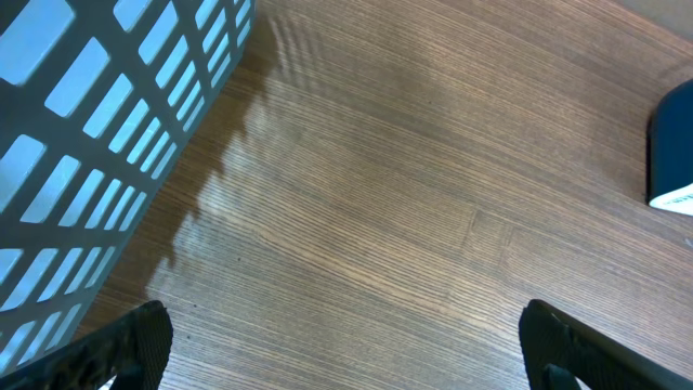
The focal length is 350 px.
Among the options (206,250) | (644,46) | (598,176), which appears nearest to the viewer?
(206,250)

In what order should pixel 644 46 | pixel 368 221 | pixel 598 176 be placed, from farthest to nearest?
pixel 644 46
pixel 598 176
pixel 368 221

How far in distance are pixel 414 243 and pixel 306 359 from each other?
0.123 metres

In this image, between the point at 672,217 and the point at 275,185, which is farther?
the point at 672,217

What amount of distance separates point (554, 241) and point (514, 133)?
0.104 meters

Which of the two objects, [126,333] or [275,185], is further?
[275,185]

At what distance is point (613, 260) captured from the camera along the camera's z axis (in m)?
0.319

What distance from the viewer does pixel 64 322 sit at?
212 mm

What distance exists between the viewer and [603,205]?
32.9 centimetres

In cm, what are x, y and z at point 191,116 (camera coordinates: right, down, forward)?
(-10.8, -5.5, 24.0)

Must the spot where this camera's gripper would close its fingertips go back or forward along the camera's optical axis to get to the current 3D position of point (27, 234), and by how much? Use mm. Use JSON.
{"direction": "forward", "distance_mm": 38}

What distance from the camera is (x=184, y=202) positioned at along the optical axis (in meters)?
0.271

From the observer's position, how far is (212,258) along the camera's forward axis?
26.6 cm

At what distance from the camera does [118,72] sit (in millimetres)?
136

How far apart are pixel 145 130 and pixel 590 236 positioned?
1.194 ft

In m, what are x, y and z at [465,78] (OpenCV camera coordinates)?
(0.111, -0.111, 0.332)

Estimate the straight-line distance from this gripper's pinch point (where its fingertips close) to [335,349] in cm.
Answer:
19.1

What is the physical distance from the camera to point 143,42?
141 millimetres

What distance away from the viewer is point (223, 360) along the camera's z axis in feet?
0.833

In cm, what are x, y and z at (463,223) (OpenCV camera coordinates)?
(10.0, 2.4, 30.3)

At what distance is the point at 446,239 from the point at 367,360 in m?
0.116

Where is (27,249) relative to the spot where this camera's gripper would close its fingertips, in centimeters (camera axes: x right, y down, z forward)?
(-12.6, -1.2, 4.3)

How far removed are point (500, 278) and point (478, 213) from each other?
5.8 centimetres

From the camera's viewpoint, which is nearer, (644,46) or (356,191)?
(356,191)

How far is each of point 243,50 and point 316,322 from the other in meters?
0.233

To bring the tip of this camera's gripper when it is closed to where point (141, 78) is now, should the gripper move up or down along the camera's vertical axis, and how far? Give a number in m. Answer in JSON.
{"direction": "up", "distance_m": 0.085}

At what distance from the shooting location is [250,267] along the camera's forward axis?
269 millimetres
